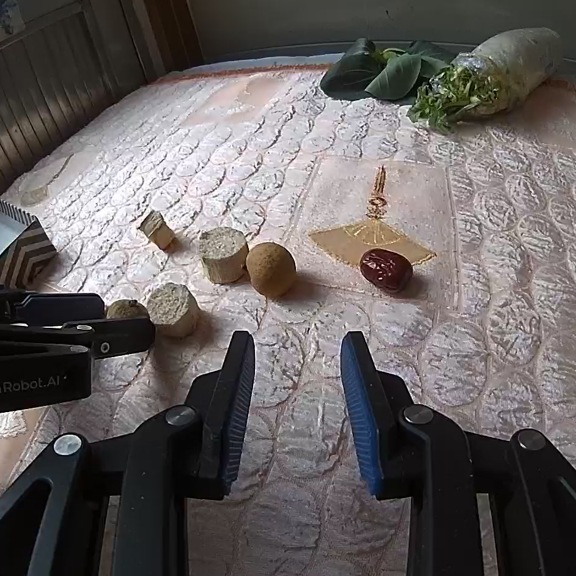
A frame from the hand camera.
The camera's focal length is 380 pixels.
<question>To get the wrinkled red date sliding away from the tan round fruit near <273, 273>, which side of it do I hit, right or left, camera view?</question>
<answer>Left.</answer>
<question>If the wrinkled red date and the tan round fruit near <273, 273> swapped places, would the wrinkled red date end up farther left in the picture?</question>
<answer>Yes.</answer>
